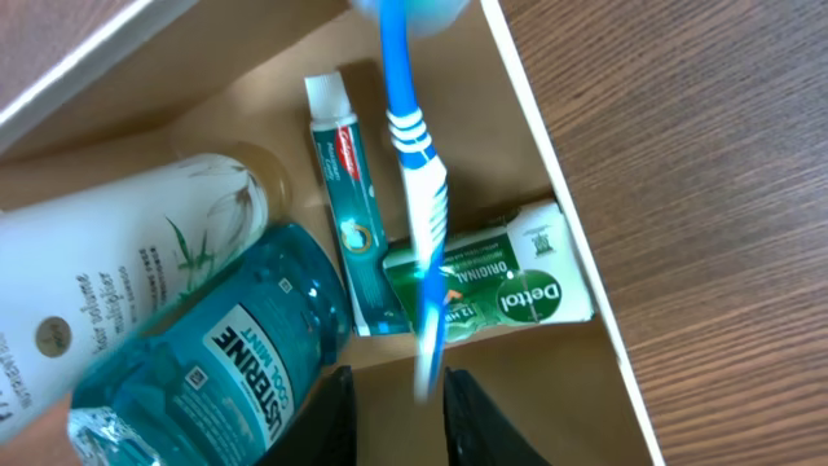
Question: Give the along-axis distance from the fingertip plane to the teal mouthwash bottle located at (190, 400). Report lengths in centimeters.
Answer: 2.6 cm.

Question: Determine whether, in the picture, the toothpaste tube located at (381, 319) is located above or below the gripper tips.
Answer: Above.

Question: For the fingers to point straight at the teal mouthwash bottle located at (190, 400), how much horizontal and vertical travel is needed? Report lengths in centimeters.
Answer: Left: 7.0 cm and down: 3.3 cm.

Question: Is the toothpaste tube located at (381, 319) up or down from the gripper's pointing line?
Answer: Down.

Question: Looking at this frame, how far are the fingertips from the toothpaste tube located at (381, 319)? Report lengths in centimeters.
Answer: 13.2 cm.

